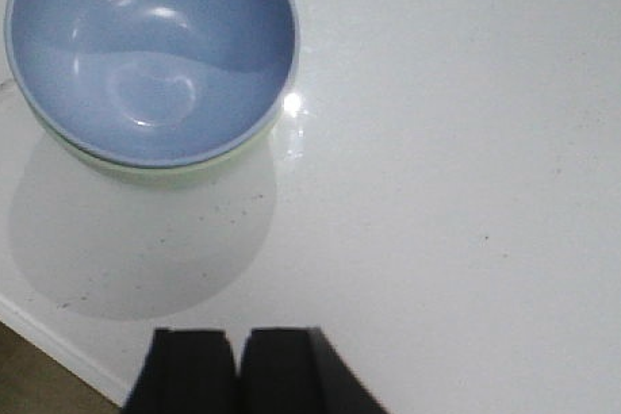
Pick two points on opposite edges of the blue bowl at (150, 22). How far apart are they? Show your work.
True size: about 13.4 cm
Edges: (6, 36), (295, 36)
Size in pixels = 295 - 6 = 289 px
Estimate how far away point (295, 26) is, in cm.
31.8
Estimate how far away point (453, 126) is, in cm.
38.0
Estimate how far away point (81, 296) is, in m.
0.334
